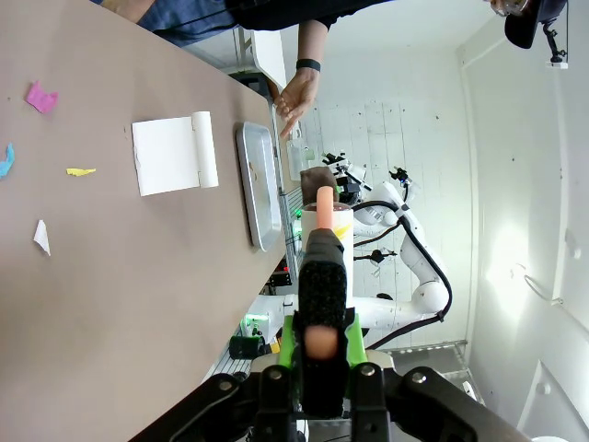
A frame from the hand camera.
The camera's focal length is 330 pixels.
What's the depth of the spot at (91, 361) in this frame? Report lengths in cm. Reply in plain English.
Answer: Maybe 29.4cm.
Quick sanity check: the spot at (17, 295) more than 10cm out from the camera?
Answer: yes
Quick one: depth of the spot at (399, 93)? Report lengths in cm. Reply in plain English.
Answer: Estimated at 347.5cm.
